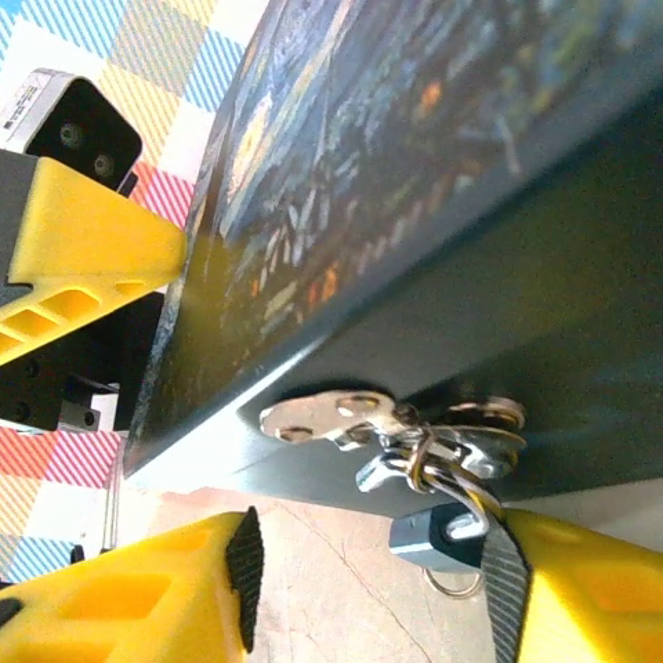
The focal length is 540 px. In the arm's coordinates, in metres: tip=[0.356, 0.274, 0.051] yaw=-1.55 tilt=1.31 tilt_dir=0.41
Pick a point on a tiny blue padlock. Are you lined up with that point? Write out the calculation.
Tiny blue padlock: at (439, 532)
Going straight down, the gripper lands at: (457, 555)
Offset right in the image ≈ -0.004 m
Offset up in the image ≈ 0.005 m
Image right, in the arm's axes = (cos(yaw), sin(yaw)) = (cos(-1.55), sin(-1.55)) = (0.021, -1.000)
Image up, in the arm's axes = (-sin(yaw), cos(yaw)) = (1.000, 0.021)
Move = offset right × image right + offset up × image up = -0.004 × (0.021, -1.000) + 0.005 × (1.000, 0.021) = (0.005, 0.004) m
Target = tip + move = (0.356, 0.274) + (0.005, 0.004) = (0.361, 0.278) m
Distance to move = √(0.005² + 0.004²) = 0.006 m
Lined up (within 0.02 m)? 0.006 < 0.02, so yes
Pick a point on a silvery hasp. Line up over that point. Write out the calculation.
Silvery hasp: at (340, 412)
Going straight down, the gripper lands at: (457, 555)
Offset right in the image ≈ 0.027 m, ignoring height (the point only appears left of the landing spot because of the viewpoint)
Offset up in the image ≈ 0.005 m
Image right, in the arm's axes = (cos(yaw), sin(yaw)) = (cos(-1.55), sin(-1.55)) = (0.021, -1.000)
Image up, in the arm's axes = (-sin(yaw), cos(yaw)) = (1.000, 0.021)
Move = offset right × image right + offset up × image up = 0.027 × (0.021, -1.000) + 0.005 × (1.000, 0.021) = (0.006, -0.027) m
Target = tip + move = (0.356, 0.274) + (0.006, -0.027) = (0.362, 0.247) m
Distance to move = √(0.006² + (-0.027)²) = 0.028 m
Already lined up (within 0.02 m)? 0.028 ≥ 0.02, so no
